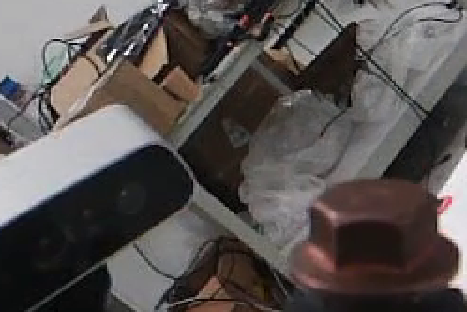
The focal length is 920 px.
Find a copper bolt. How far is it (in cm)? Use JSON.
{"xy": [372, 243], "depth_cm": 10.0}
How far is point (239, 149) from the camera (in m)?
3.240
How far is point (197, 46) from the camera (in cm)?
271.3
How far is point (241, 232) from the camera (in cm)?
281.2
